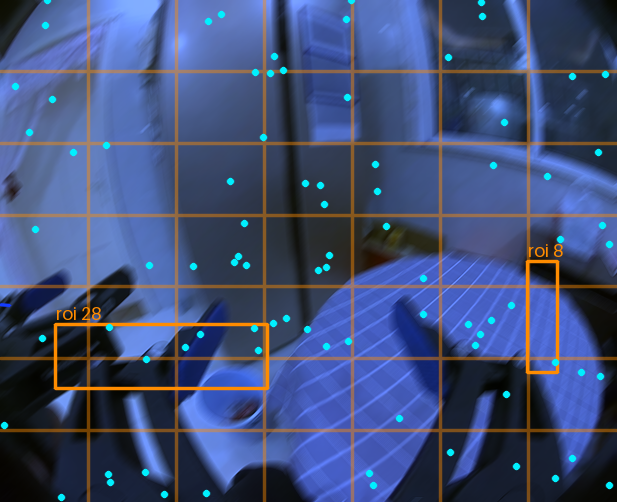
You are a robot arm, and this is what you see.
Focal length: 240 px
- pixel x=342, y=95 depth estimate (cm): 90
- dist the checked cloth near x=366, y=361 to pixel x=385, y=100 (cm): 148
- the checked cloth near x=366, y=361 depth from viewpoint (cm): 27
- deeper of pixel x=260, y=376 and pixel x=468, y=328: pixel x=260, y=376
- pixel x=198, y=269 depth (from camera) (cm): 74
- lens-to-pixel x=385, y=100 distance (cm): 127
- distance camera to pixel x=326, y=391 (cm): 24
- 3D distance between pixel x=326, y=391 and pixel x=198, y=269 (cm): 65
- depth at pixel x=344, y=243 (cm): 118
